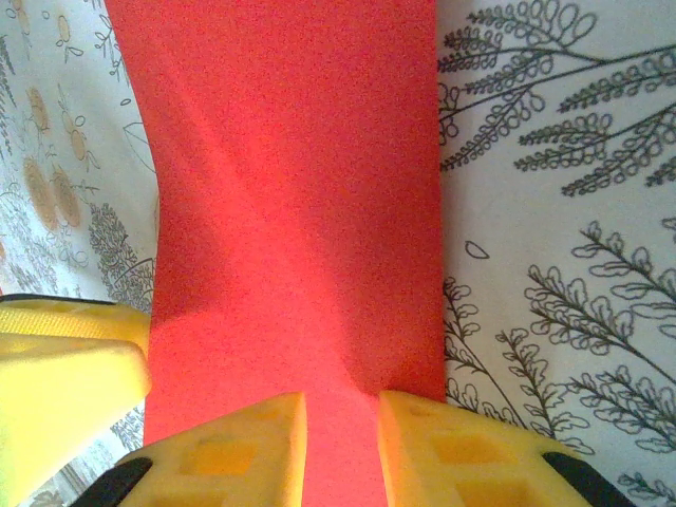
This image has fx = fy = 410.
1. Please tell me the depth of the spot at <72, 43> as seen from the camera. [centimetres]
14.0 cm
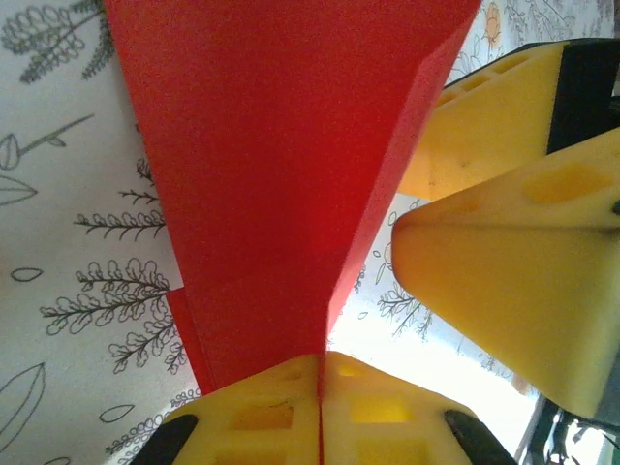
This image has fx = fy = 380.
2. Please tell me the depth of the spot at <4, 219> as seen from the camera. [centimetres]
6.9 cm
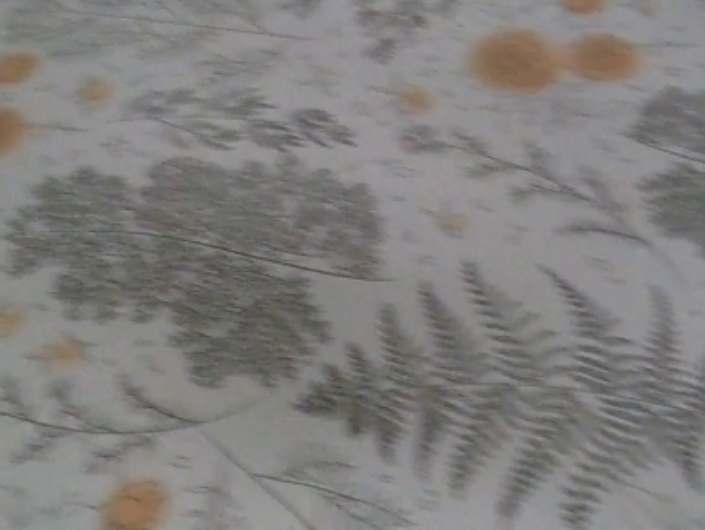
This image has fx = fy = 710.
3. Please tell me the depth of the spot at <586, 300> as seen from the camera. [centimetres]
27.4 cm
